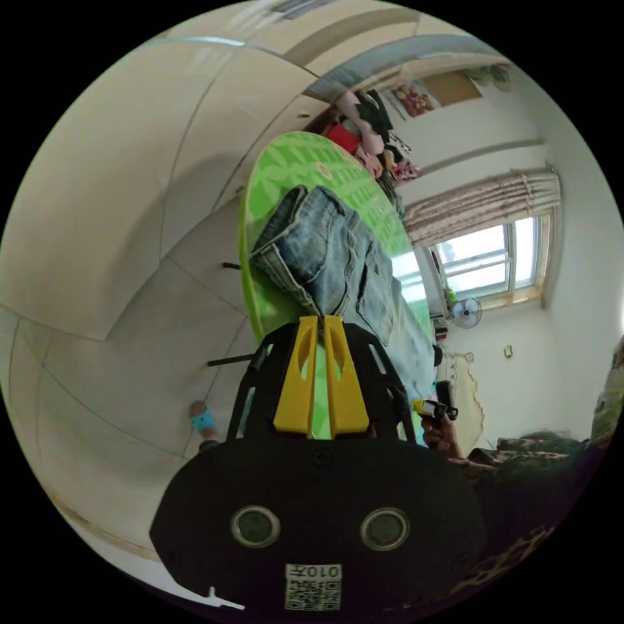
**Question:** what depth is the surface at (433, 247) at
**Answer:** 2.34 m.

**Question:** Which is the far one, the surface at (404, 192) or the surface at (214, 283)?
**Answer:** The surface at (404, 192) is further.

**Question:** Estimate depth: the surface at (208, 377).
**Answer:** About 0.90 m from the camera.

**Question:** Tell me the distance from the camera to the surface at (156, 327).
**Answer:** Maybe 0.72 m.

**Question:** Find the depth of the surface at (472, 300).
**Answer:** That's 2.27 m.

